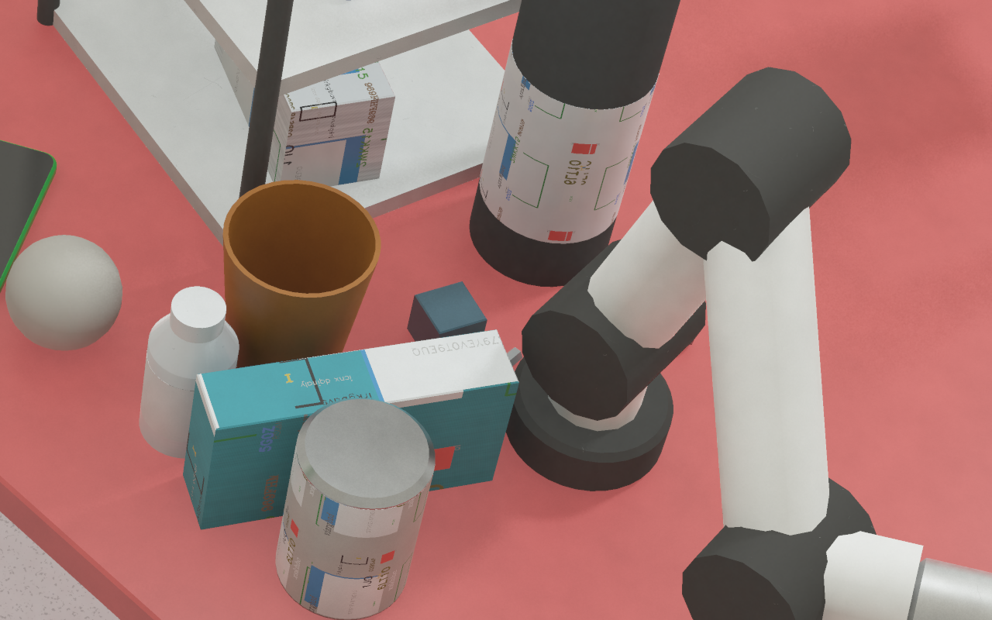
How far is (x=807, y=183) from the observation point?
1.411 metres

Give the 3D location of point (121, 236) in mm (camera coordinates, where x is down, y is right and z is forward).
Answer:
(-44, -226, 1680)

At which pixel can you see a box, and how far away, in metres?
[284, 395], 1.502 metres

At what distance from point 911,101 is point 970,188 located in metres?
0.083

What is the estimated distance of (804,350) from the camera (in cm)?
142.7

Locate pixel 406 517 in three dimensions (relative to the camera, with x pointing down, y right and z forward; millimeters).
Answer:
(109, -47, 1464)

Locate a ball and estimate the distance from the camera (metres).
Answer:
[63, 292], 1.566 metres

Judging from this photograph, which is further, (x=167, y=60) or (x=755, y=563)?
(x=167, y=60)

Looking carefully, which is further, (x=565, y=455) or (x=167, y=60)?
(x=167, y=60)

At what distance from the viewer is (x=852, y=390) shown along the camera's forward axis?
1698mm

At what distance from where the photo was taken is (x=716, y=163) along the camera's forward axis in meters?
1.390

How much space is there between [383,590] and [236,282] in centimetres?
18.9

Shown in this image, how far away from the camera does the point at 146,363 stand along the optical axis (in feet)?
5.067

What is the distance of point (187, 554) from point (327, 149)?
11.31 inches

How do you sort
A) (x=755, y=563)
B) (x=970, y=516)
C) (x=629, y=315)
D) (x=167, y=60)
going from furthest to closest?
(x=167, y=60) > (x=970, y=516) > (x=629, y=315) > (x=755, y=563)

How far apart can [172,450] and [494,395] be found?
0.188 metres

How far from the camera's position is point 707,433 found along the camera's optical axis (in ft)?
5.431

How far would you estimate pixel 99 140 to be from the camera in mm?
1729

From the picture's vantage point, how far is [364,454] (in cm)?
146.1
